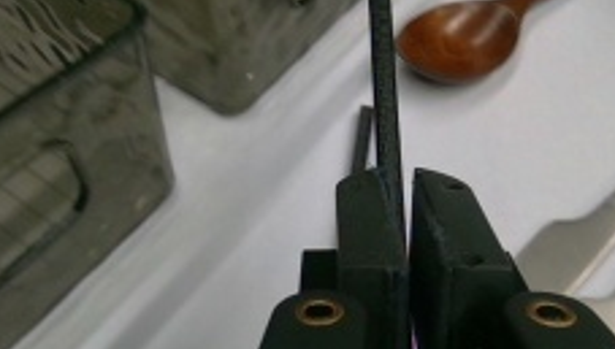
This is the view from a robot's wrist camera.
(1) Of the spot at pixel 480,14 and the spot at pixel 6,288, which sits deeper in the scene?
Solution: That's the spot at pixel 480,14.
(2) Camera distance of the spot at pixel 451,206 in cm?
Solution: Depth: 9.0 centimetres.
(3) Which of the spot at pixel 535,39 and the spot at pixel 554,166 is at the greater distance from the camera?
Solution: The farther one is the spot at pixel 535,39.
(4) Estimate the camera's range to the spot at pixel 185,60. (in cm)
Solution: 22.0 centimetres from the camera.
